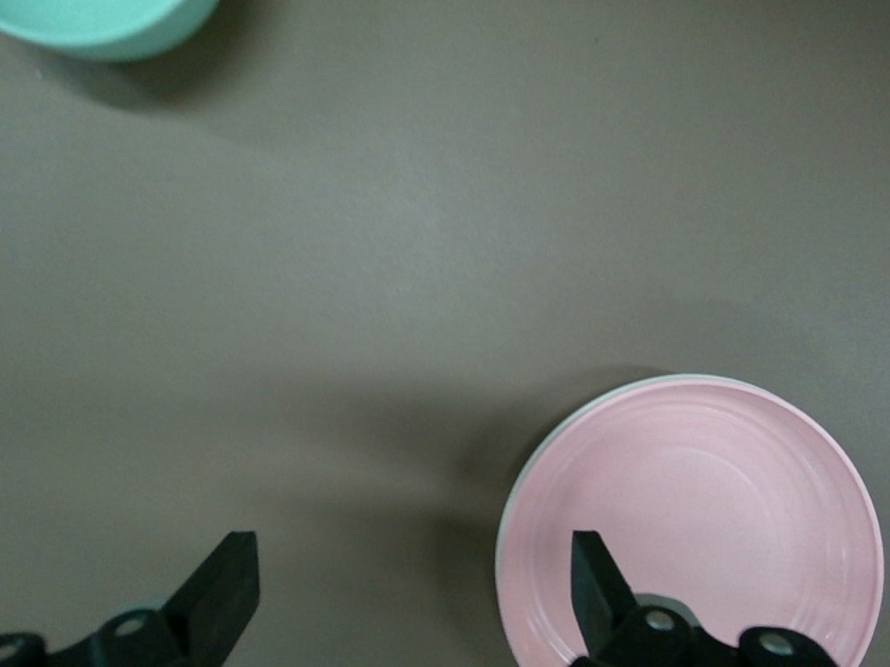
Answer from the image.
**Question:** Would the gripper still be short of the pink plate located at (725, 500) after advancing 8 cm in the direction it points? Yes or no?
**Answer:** Yes.

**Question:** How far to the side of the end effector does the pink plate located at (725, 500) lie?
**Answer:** Right: 16.1 cm.

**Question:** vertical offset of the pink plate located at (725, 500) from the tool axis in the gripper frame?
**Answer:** Down: 3.7 cm.

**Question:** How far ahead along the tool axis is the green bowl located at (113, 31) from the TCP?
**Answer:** ~7.7 cm.

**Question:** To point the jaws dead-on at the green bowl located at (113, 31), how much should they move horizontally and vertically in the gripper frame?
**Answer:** Left: 13.1 cm and up: 18.6 cm.

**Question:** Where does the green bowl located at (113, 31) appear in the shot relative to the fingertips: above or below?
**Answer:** Above.

